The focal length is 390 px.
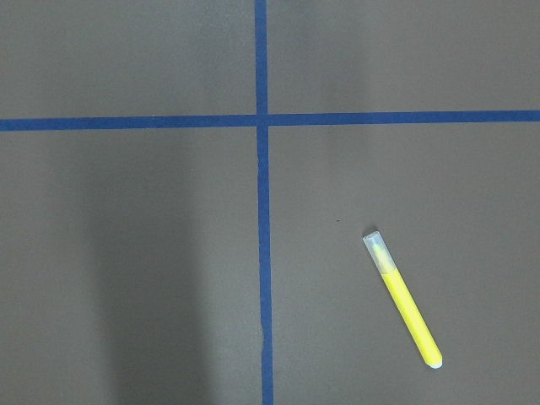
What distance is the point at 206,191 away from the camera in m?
0.339

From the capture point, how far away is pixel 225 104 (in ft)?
1.099

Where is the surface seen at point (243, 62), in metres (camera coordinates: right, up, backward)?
(-0.023, 0.118, -0.334)

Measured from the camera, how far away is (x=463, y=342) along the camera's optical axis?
356 mm

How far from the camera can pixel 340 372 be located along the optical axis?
35.3 centimetres

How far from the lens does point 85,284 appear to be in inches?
13.35

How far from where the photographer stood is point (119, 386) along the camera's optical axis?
0.345 m

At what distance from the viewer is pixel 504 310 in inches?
14.02

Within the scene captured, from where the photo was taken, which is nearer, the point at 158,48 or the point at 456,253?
the point at 158,48

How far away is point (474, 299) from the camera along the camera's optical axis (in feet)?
1.163

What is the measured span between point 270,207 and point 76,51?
21.1 cm

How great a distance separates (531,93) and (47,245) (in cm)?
44.5

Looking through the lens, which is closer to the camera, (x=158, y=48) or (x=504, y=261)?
(x=158, y=48)

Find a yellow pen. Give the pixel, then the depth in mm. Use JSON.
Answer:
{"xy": [404, 299], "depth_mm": 343}

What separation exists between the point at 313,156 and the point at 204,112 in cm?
10.1

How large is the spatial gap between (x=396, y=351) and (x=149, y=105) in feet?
1.017

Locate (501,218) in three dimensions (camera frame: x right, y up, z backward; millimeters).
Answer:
(209, -15, -351)

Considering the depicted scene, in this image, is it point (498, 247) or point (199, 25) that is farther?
point (498, 247)
